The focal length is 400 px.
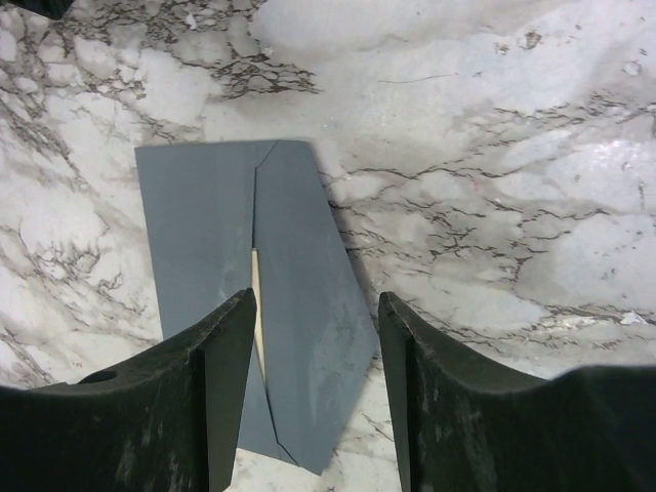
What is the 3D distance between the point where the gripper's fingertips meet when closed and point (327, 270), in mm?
84

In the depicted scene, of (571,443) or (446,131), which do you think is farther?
(446,131)

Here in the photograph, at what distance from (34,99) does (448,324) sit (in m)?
0.34

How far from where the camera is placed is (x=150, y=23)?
24.6 cm

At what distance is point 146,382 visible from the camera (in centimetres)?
7.1

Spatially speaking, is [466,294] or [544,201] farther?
[466,294]

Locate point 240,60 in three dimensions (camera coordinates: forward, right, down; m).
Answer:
(0.229, -0.052, -0.108)

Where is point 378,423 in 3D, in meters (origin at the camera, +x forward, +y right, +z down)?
(0.250, 0.030, 0.109)

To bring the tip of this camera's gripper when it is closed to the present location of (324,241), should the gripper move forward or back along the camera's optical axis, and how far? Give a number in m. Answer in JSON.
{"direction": "forward", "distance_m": 0.081}

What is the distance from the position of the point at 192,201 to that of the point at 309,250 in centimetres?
8.7

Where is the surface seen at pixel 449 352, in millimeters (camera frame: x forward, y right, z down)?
(89, 26, 23)

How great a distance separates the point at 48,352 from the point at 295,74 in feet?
1.13

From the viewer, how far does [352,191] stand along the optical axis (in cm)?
22.2

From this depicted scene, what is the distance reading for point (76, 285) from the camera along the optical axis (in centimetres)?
33.0

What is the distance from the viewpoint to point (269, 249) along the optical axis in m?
0.25

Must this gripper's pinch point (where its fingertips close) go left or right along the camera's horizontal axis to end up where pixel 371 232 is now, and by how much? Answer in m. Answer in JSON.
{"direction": "right", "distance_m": 0.028}

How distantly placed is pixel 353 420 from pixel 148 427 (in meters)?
0.21

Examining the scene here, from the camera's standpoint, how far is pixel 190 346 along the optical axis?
9.4 cm

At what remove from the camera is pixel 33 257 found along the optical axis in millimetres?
344

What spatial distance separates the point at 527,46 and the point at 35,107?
33.6 centimetres

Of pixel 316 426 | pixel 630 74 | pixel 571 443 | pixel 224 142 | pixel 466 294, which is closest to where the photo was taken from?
pixel 571 443

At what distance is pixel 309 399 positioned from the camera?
0.26m

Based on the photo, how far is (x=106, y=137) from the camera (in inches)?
11.05

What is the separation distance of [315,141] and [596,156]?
13.6cm

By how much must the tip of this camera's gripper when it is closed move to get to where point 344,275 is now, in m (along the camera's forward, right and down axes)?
(0.077, 0.014, -0.005)

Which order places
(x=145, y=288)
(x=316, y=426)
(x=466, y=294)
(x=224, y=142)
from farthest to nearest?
(x=145, y=288) > (x=316, y=426) > (x=224, y=142) > (x=466, y=294)

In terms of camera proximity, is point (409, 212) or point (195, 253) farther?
point (195, 253)
